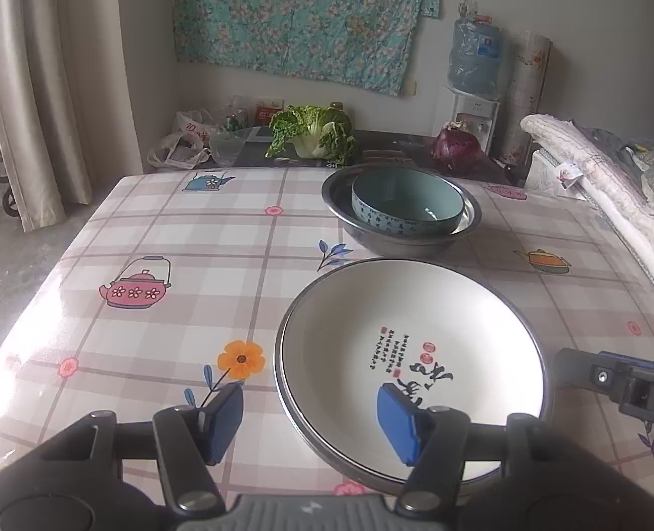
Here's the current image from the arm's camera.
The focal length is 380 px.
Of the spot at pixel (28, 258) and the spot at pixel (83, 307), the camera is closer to the spot at pixel (83, 307).
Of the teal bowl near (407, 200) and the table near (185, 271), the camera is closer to the table.
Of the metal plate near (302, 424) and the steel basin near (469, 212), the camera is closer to the metal plate.
